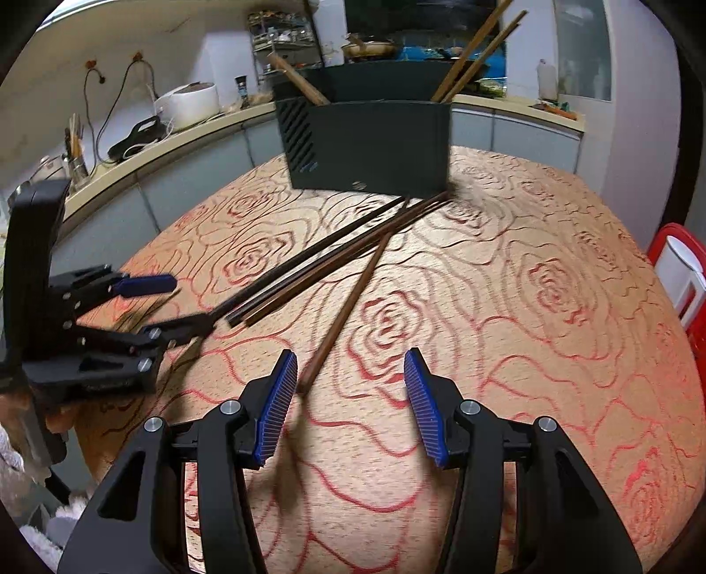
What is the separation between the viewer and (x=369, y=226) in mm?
257

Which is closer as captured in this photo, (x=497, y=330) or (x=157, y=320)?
(x=497, y=330)

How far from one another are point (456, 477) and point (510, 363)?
74 mm

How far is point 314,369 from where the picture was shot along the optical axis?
145 millimetres

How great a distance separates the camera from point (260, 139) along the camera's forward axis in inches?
34.16

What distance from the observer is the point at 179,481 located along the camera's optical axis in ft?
0.175

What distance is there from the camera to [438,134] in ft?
0.774

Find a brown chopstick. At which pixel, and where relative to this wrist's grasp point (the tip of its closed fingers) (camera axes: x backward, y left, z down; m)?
[349, 305], offset (-0.051, 0.002, -0.026)

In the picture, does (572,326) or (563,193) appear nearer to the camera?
(572,326)

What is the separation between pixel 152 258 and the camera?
0.264 metres

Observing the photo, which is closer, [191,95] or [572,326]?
[572,326]

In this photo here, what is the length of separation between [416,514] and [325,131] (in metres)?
0.346

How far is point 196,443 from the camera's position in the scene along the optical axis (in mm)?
61

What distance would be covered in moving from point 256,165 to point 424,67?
83.5 cm

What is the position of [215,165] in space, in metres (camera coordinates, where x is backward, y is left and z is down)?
(-0.731, 0.434, -0.398)

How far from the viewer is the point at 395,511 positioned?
0.287 feet

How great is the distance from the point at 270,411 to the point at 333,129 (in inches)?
11.61

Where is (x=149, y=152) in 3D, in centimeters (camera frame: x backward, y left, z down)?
(-49.6, 52.6, -35.7)
